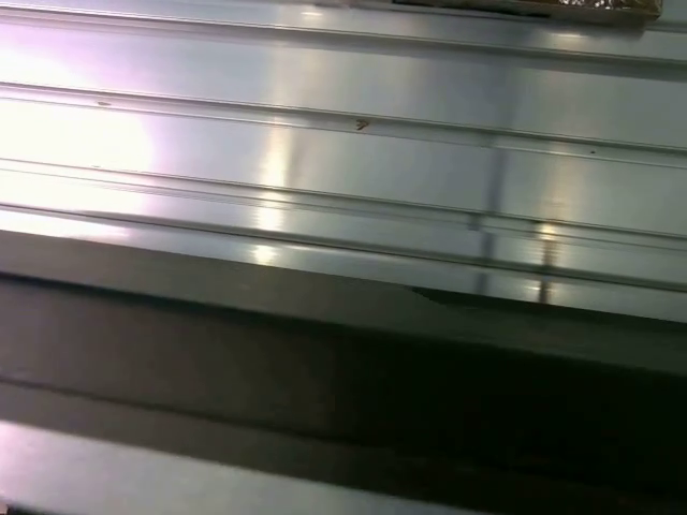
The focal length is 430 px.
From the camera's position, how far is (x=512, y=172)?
207 millimetres

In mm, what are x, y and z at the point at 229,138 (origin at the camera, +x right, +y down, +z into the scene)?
(-58, -64, 218)

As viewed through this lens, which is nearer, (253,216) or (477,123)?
(477,123)

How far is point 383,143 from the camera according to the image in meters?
0.21

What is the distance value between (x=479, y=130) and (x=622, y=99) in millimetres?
66

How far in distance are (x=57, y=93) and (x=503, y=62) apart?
8.93 inches

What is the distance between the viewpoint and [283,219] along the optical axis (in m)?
0.22

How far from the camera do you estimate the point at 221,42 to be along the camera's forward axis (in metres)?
0.21

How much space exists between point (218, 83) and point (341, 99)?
0.06 m

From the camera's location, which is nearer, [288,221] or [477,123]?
[477,123]

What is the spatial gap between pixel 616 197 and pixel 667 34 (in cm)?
7.6

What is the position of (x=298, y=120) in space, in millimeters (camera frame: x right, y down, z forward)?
(-21, -72, 213)

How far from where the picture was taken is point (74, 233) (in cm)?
23.4

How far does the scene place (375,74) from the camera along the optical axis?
0.21 m

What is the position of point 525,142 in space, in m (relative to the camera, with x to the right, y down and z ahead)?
(0.088, -0.058, 0.203)

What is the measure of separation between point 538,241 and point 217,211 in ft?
0.55

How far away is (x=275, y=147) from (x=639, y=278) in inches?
7.66

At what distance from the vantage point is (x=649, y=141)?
0.20 meters

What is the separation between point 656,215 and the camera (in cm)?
20.3

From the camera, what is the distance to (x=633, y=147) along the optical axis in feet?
0.65
